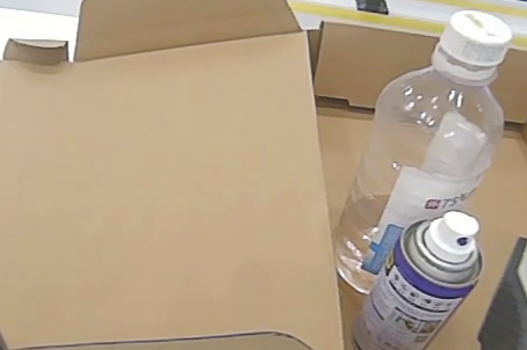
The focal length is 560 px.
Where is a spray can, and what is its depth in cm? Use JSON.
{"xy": [434, 265], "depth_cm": 26.5}
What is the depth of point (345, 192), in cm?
42.9
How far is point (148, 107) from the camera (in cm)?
42.5
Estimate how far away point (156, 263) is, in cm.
31.8
